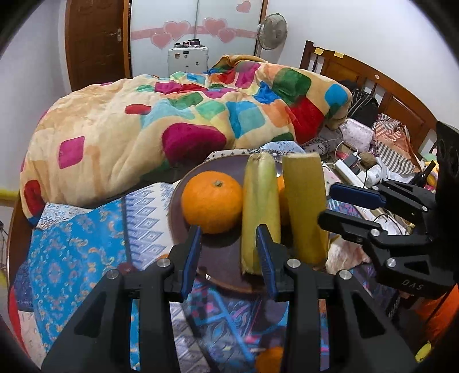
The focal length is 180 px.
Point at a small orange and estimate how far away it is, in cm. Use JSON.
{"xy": [211, 196], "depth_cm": 15.9}
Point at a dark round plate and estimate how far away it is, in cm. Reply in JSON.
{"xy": [219, 264], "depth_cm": 16.0}
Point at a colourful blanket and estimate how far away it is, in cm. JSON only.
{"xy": [97, 141], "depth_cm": 33.2}
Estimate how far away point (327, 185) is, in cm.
26.0
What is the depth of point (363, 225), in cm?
9.6
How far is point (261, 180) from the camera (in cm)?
15.6
